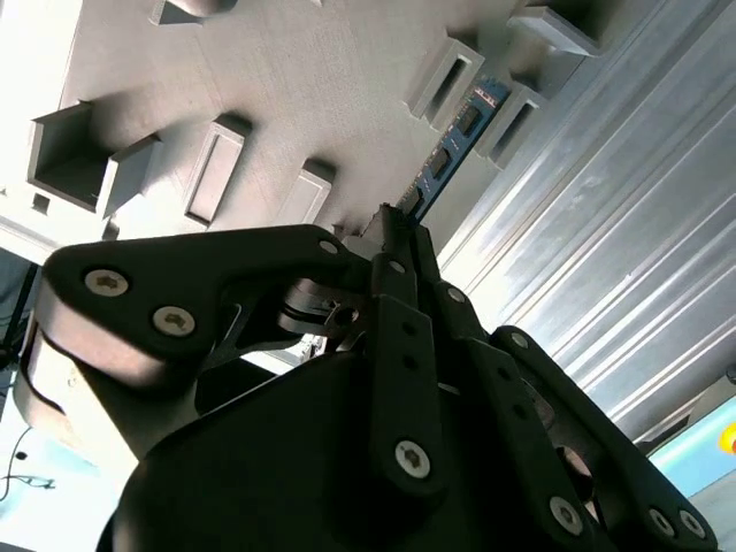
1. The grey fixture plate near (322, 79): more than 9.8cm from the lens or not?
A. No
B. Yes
B.
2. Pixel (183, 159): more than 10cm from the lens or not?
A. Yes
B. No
A.
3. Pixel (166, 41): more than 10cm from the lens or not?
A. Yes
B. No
A.
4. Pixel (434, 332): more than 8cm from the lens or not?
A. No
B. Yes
B.
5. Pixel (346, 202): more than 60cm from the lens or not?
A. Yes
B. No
B.
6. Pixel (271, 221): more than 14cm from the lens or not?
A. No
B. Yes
B.
